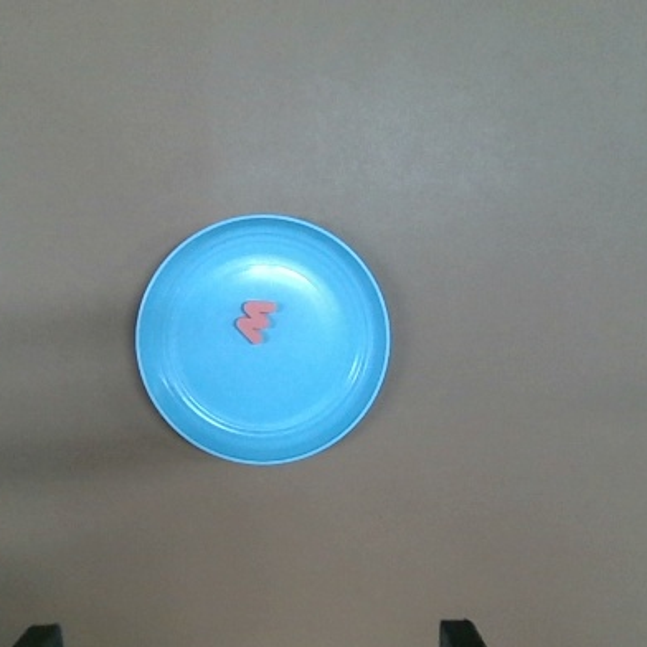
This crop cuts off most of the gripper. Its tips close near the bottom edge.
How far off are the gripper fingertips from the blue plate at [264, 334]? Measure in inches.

approximately 14.5 inches

